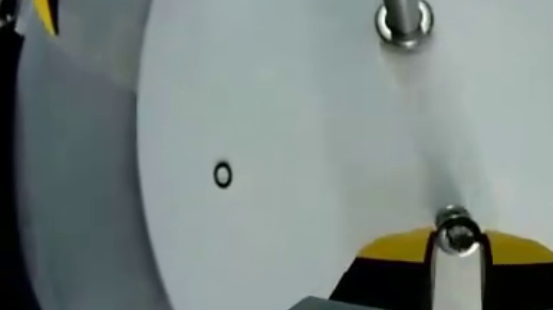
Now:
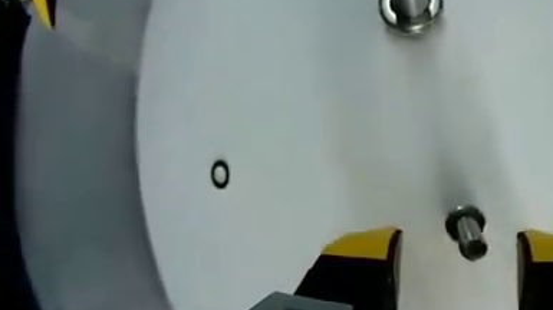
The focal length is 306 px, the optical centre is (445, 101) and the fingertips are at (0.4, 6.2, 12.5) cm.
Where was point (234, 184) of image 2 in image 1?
[235, 185]
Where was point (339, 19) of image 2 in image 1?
[336, 32]
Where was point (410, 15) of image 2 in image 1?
[404, 32]
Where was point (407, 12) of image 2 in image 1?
[401, 29]
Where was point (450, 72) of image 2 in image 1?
[439, 83]
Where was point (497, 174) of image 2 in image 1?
[484, 180]
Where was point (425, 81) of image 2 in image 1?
[416, 92]
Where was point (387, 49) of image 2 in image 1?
[380, 62]
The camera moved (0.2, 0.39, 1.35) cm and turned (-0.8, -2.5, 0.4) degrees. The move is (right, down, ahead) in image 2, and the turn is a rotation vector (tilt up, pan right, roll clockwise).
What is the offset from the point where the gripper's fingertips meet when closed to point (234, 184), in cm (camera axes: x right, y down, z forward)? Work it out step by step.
In image 1: (235, 185)
Lens distortion: large, but it mostly cancels out here
Corrected for the turn = (235, 185) rotated by (0.8, 2.5, -0.4) degrees = (255, 180)
Disparity in x = 255 − 234 = 21 px
Pixels from centre = 255 − 445 = -190 px
Depth = (focal length × move right − pixels from centre × move ahead) ÷ disparity = (306 × 0.2 − (-190) × 1.35) ÷ 21 = (61.2 − (-256.5)) ÷ 21 = 317.7 ÷ 21 = 15.1 cm
Right of the camera ≈ -13.1 cm
Down from the camera ≈ 5.1 cm
From the fingertips = (right, down, depth) − fingertips = (-13.1, 5.1, 15.1) − (0.4, 6.2, 12.5) = (-13.5, -1.1, 2.6) cm
Between the fingers? no
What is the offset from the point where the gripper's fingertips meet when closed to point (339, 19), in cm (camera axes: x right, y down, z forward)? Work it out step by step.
In image 1: (336, 32)
Lens distortion: small
Corrected for the turn = (336, 32) rotated by (0.8, 2.5, -0.4) degrees = (350, 29)
Disparity in x = 350 − 339 = 11 px
Pixels from centre = 350 − 445 = -95 px
Depth = (focal length × move right − pixels from centre × move ahead) ÷ disparity = (306 × 0.2 − (-95) × 1.35) ÷ 11 = (61.2 − (-128.25)) ÷ 11 = 189.45 ÷ 11 = 17.2 cm
Right of the camera ≈ -6.4 cm
Down from the camera ≈ -4.9 cm
From the fingertips = (right, down, depth) − fingertips = (-6.4, -4.9, 17.2) − (0.4, 6.2, 12.5) = (-6.8, -11.1, 4.7) cm
Between the fingers? no
